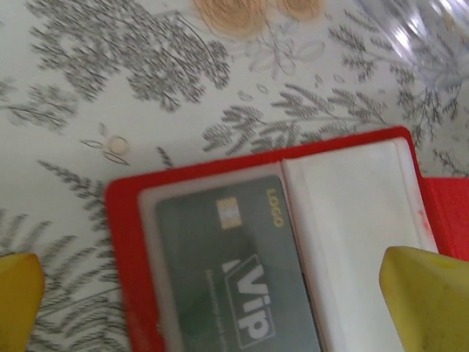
Operator: Tell me the sideways distance I'd have to cover to line up with the red card holder at (x=450, y=199).
(a) left by 0.126 m
(b) right by 0.126 m
Robot: b
Operator: how far away is the red card holder at (x=450, y=199) from the camera in this shot
(a) 0.099 m
(b) 0.176 m
Robot: b
